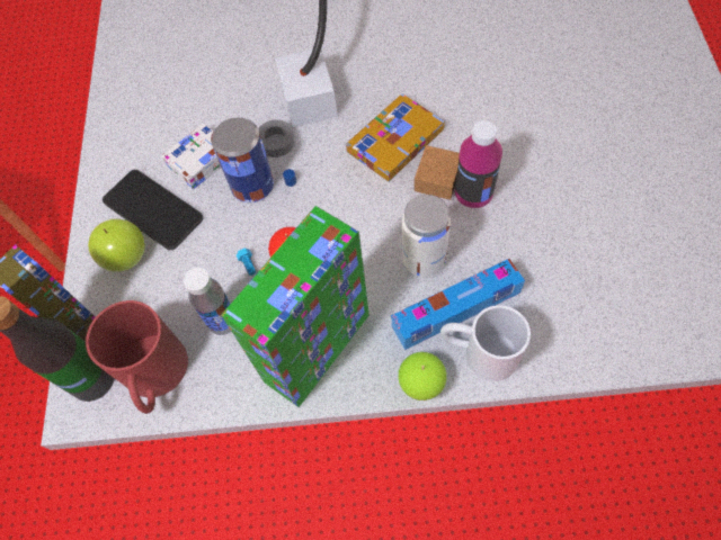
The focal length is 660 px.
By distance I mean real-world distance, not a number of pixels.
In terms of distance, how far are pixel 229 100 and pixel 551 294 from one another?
593 mm

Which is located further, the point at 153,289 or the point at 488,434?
the point at 488,434

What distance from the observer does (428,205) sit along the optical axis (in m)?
0.814

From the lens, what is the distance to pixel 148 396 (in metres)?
0.821

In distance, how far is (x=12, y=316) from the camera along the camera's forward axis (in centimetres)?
66.7

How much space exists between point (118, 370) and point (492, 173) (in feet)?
1.747

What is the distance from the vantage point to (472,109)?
1034 mm

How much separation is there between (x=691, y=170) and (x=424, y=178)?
392mm

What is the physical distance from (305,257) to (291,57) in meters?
0.472

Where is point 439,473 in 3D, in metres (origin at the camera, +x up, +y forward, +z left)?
(-0.519, 1.679, -0.203)

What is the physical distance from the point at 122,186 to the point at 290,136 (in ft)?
0.869

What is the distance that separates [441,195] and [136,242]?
1.422 ft

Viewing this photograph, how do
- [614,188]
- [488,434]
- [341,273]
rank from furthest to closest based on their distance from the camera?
1. [488,434]
2. [614,188]
3. [341,273]

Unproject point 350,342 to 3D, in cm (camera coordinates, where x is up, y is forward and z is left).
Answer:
(-9.6, 87.0, 1.3)

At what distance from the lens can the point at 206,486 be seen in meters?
1.698

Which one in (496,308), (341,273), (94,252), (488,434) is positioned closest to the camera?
(341,273)

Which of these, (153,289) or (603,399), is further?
(603,399)

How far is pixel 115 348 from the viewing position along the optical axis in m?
0.843

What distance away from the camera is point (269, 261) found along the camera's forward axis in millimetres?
674

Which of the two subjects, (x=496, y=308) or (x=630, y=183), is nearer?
(x=496, y=308)

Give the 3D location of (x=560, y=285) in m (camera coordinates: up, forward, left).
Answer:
(-0.021, 0.890, -0.270)

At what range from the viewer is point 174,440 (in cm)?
175.7

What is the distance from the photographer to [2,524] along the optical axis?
1684 mm
